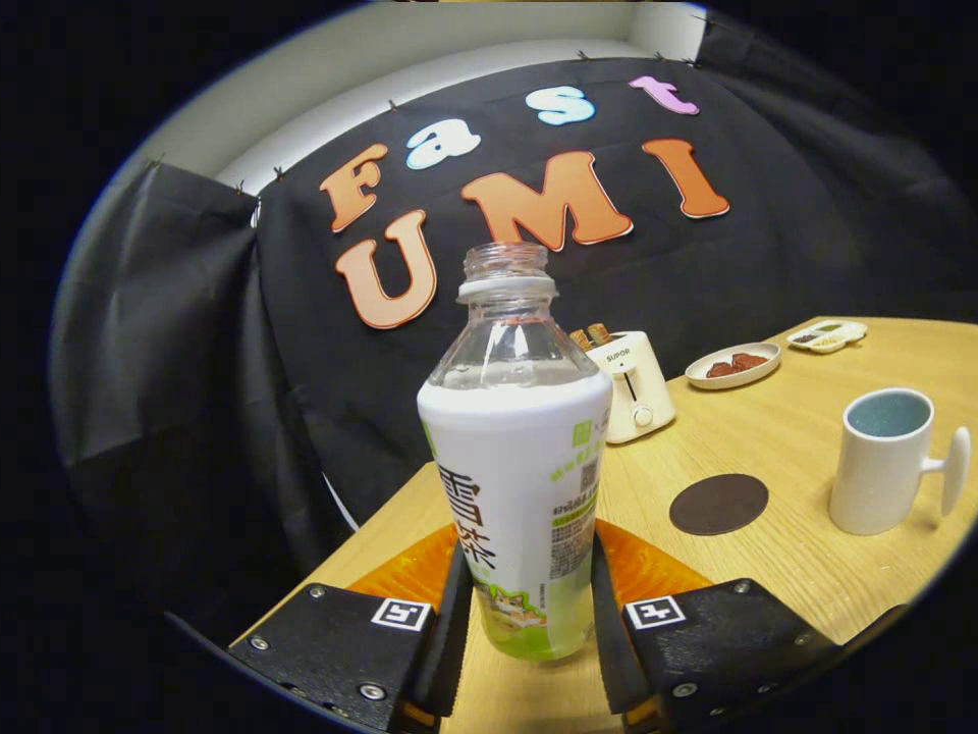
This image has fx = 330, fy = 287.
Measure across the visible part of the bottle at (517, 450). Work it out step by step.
Physical size ≈ 4.8 cm
Edge pixels: (429, 443), (600, 458)
Size in the image = sqrt((600 - 429)^2 + (458 - 443)^2) = 172 px
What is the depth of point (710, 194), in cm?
61.7
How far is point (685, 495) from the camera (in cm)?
27.3
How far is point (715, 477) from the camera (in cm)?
27.4
